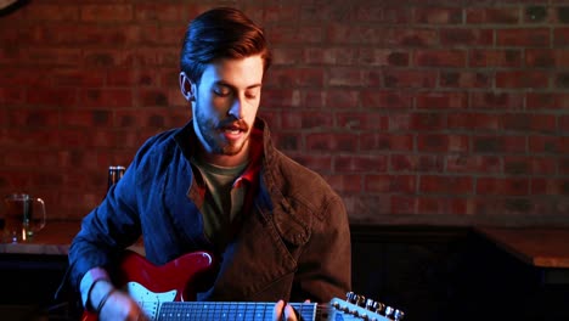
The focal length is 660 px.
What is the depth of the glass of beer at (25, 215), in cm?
274.6
